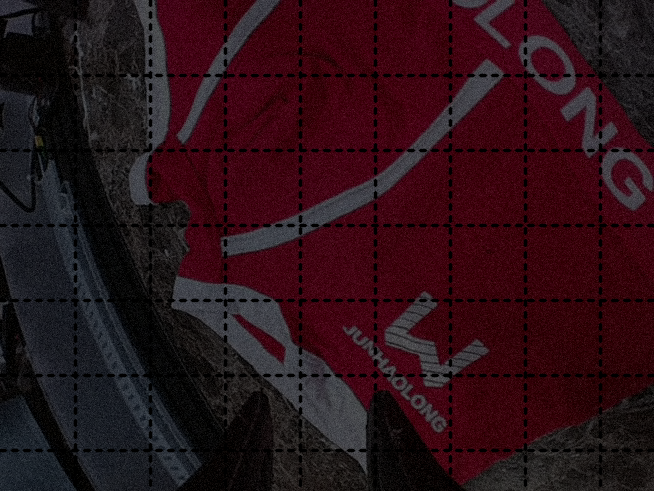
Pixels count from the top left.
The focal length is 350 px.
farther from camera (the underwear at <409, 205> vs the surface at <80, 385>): The surface at <80, 385>.
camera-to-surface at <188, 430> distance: 23.6 cm.
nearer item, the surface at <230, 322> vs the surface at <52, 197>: The surface at <230, 322>.
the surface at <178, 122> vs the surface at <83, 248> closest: The surface at <178, 122>.
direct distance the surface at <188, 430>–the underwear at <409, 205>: 23.6 cm.
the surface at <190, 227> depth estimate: 18.7 cm.
